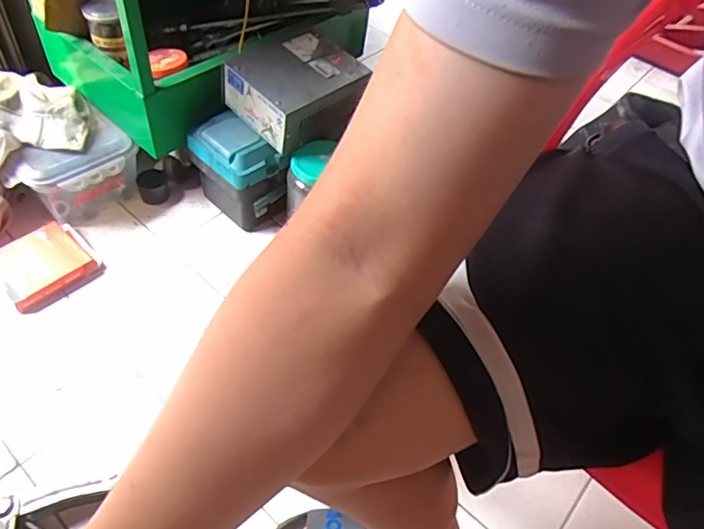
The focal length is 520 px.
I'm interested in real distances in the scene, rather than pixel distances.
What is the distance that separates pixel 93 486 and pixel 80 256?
0.413 m

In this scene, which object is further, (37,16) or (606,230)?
(37,16)

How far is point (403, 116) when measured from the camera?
0.208m

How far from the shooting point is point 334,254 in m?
0.243

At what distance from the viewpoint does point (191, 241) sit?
3.172ft

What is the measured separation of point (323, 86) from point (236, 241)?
32.4 centimetres

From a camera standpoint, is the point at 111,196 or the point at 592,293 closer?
the point at 592,293

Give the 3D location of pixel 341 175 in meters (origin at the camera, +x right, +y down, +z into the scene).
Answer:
(-0.005, -0.039, 0.234)

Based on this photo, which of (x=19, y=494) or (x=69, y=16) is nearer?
(x=19, y=494)

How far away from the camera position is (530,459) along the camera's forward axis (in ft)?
1.257

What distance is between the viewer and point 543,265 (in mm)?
328

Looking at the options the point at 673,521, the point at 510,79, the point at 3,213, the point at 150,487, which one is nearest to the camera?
the point at 510,79

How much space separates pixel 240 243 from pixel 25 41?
2.040 feet

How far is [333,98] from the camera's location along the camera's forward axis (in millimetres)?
888

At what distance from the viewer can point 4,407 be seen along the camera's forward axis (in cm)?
72.9

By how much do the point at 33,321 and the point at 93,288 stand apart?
106mm

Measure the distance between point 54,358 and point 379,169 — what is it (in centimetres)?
77.2

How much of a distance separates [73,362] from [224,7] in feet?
2.648

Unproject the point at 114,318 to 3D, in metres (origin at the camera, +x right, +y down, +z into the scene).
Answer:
(-0.401, 0.092, 0.852)

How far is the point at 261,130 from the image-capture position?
903mm

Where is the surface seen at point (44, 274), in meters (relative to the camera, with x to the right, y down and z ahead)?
(-0.522, 0.016, 0.849)

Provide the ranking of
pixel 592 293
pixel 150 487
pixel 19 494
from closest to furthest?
pixel 150 487, pixel 592 293, pixel 19 494

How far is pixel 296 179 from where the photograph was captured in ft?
3.029
